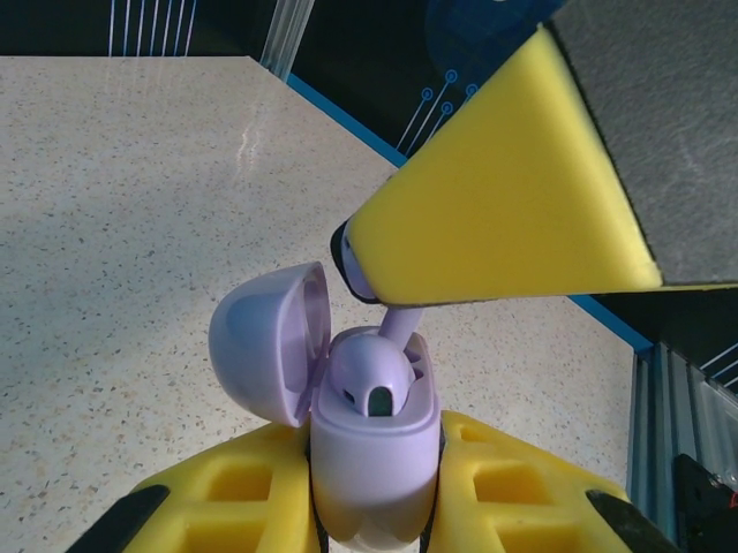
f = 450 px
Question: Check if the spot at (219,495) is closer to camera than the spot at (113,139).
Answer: yes

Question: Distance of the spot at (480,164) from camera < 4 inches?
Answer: yes

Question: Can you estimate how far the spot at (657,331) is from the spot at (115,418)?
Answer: My estimate is 25.9 inches.

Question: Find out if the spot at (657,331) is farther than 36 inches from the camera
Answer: no

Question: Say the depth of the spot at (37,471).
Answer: Approximately 8.6 inches.

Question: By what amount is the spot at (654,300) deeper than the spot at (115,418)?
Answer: My estimate is 14.0 inches.

